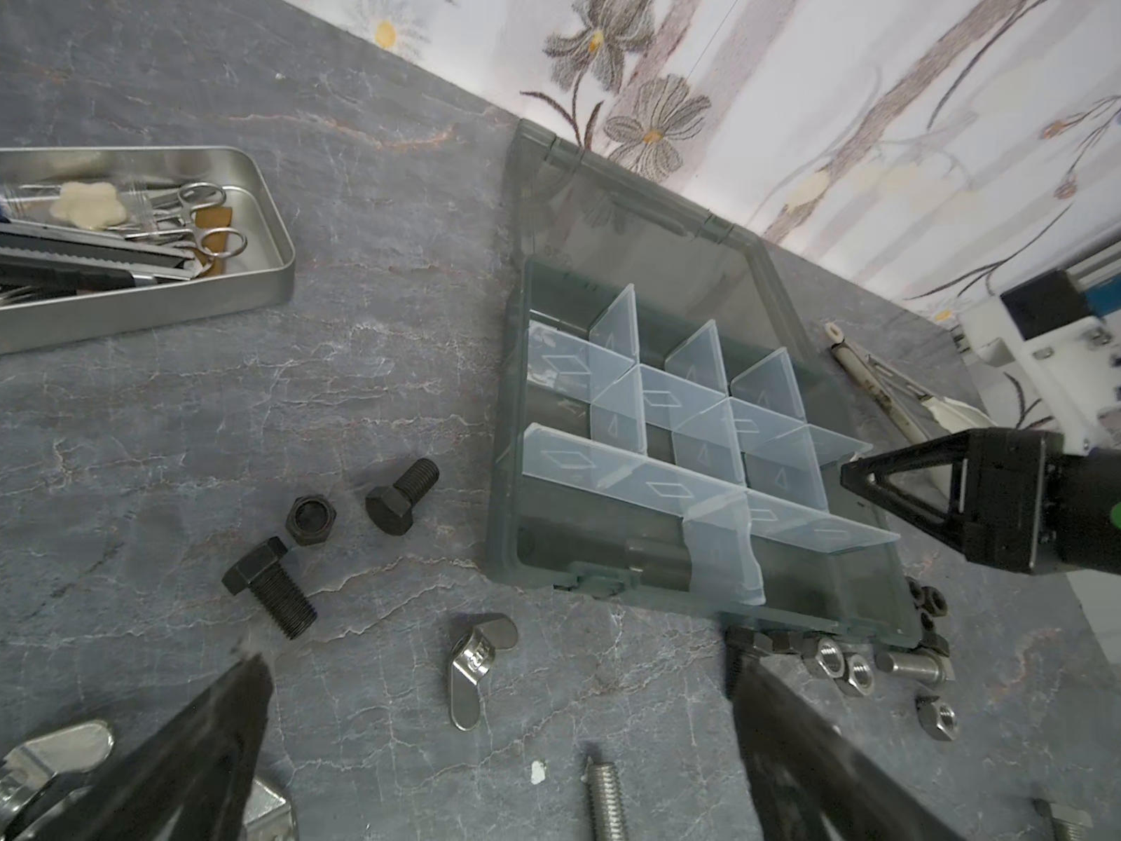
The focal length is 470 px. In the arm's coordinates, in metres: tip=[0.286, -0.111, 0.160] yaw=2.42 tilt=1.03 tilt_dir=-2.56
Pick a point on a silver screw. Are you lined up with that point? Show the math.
Silver screw: at (602, 778)
Going straight down, the gripper lands at: (361, 691)
Error right in the image: about 0.120 m
Error up in the image: about -0.036 m
Image right, in the arm's axes = (cos(yaw), sin(yaw)) = (cos(2.42), sin(2.42)) = (-0.751, 0.661)
Image up, in the arm's axes = (-sin(yaw), cos(yaw)) = (-0.661, -0.751)
Move = error right * image right + error up * image up = 0.120 * (-0.751, 0.661) + (-0.036) * (-0.661, -0.751) = (-0.066, 0.106) m
Goal = tip + move = (0.286, -0.111) + (-0.066, 0.106) = (0.220, -0.005) m
Distance to move = sqrt((-0.066)^2 + 0.106^2) = 0.125 m
Lined up (within 0.02 m)? 0.125 >= 0.02, so no
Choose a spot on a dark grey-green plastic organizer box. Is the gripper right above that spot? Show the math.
Dark grey-green plastic organizer box: at (574, 541)
Going straight down, the gripper lands at: (361, 691)
Error right in the image: about 0.119 m
Error up in the image: about 0.075 m
Image right, in the arm's axes = (cos(yaw), sin(yaw)) = (cos(2.42), sin(2.42)) = (-0.751, 0.661)
Image up, in the arm's axes = (-sin(yaw), cos(yaw)) = (-0.661, -0.751)
Move = error right * image right + error up * image up = 0.119 * (-0.751, 0.661) + 0.075 * (-0.661, -0.751) = (-0.139, 0.022) m
Goal = tip + move = (0.286, -0.111) + (-0.139, 0.022) = (0.147, -0.089) m
Distance to move = sqrt((-0.139)^2 + 0.022^2) = 0.141 m
Lined up (within 0.02 m)? 0.141 >= 0.02, so no
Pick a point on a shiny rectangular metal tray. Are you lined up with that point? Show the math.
Shiny rectangular metal tray: at (186, 162)
Going straight down, the gripper lands at: (361, 691)
Error right in the image: about -0.136 m
Error up in the image: about 0.252 m
Image right, in the arm's axes = (cos(yaw), sin(yaw)) = (cos(2.42), sin(2.42)) = (-0.751, 0.661)
Image up, in the arm's axes = (-sin(yaw), cos(yaw)) = (-0.661, -0.751)
Move = error right * image right + error up * image up = -0.136 * (-0.751, 0.661) + 0.252 * (-0.661, -0.751) = (-0.064, -0.279) m
Goal = tip + move = (0.286, -0.111) + (-0.064, -0.279) = (0.222, -0.390) m
Distance to move = sqrt((-0.064)^2 + (-0.279)^2) = 0.286 m
Lined up (within 0.02 m)? 0.286 >= 0.02, so no
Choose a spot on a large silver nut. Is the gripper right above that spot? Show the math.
Large silver nut: at (822, 655)
Going straight down, the gripper lands at: (361, 691)
Error right in the image: about 0.301 m
Error up in the image: about 0.017 m
Image right, in the arm's axes = (cos(yaw), sin(yaw)) = (cos(2.42), sin(2.42)) = (-0.751, 0.661)
Image up, in the arm's axes = (-sin(yaw), cos(yaw)) = (-0.661, -0.751)
Move = error right * image right + error up * image up = 0.301 * (-0.751, 0.661) + 0.017 * (-0.661, -0.751) = (-0.237, 0.186) m
Goal = tip + move = (0.286, -0.111) + (-0.237, 0.186) = (0.049, 0.075) m
Distance to move = sqrt((-0.237)^2 + 0.186^2) = 0.301 m
Lined up (within 0.02 m)? 0.301 >= 0.02, so no
